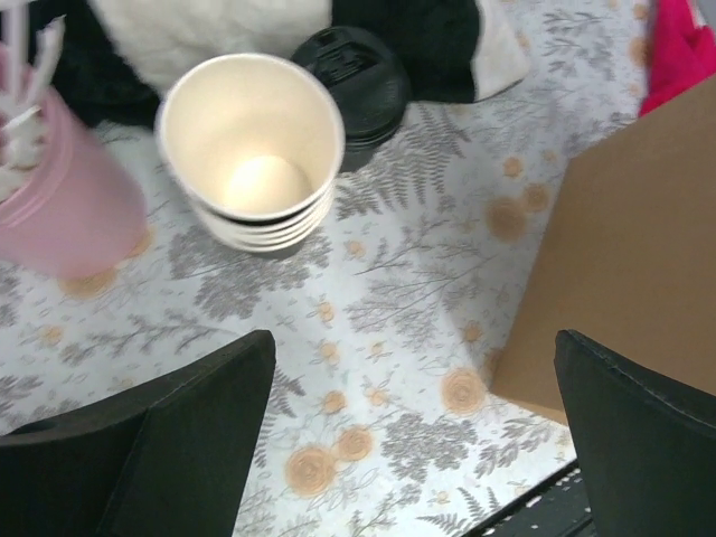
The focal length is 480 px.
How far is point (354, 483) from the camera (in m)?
0.40
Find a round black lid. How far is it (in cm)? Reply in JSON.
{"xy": [344, 55], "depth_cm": 33.3}
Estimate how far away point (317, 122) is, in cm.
26.3
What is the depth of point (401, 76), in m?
0.34
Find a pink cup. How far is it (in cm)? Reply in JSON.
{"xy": [64, 228], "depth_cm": 29.0}
